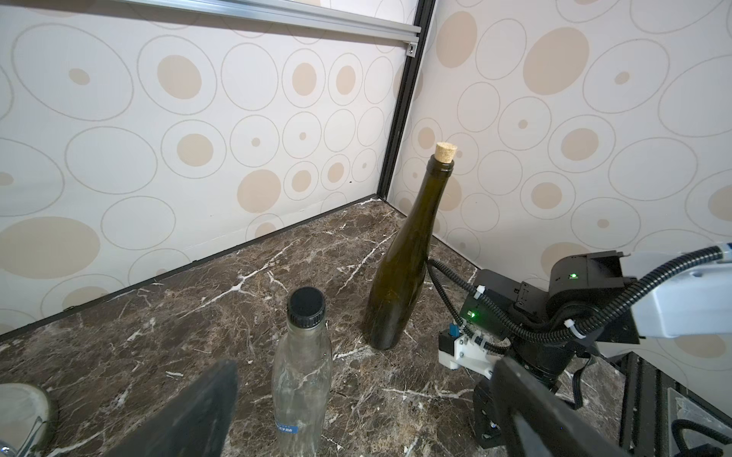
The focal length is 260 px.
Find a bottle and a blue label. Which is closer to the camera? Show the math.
Bottle: at (303, 354), depth ≈ 20.9 cm
Blue label: at (291, 429), depth ≈ 26.4 cm
Compare the depths: 20.9 < 26.4
Closer: bottle
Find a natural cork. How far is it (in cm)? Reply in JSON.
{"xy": [446, 149], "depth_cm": 27.8}
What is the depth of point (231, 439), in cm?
33.4
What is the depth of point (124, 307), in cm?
43.9
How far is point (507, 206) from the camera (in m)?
0.64
